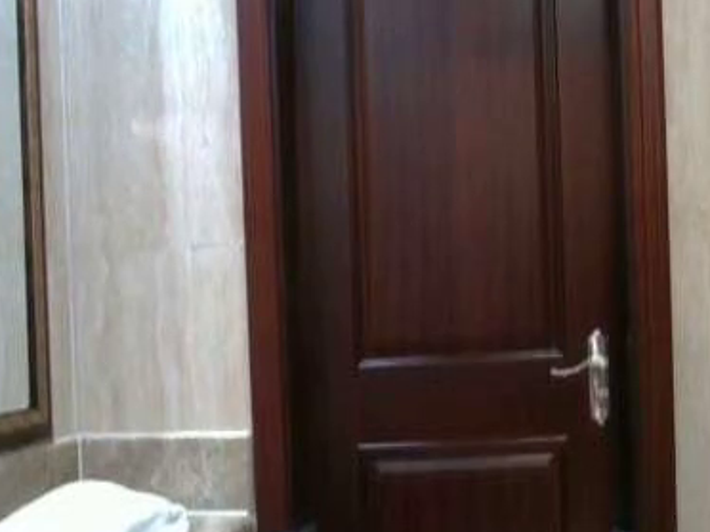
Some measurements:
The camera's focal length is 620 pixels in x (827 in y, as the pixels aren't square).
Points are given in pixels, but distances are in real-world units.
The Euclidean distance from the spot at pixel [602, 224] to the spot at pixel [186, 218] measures 0.9 m.
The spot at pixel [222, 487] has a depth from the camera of 1.3 m.
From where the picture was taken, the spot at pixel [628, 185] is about 1.2 m away.
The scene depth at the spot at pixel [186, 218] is 1.4 m.
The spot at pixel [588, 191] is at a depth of 1.3 m.
